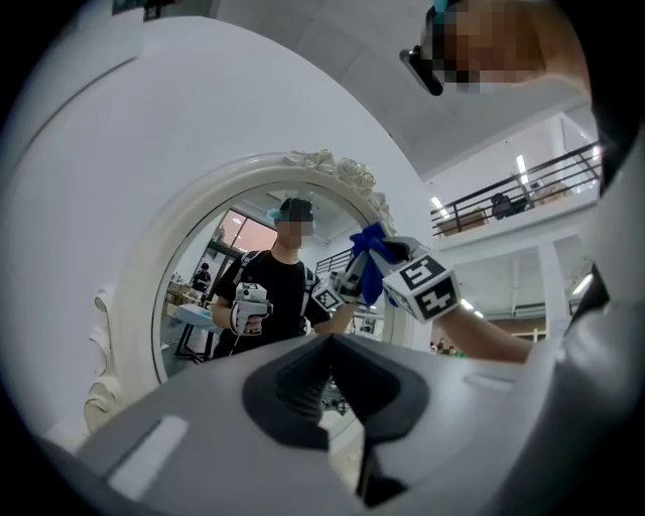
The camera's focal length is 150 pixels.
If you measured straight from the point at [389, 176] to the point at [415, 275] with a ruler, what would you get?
473 millimeters

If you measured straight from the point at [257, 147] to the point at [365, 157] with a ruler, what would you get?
359 millimeters

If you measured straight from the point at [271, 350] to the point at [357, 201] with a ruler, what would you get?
336 millimeters

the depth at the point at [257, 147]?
234 millimeters

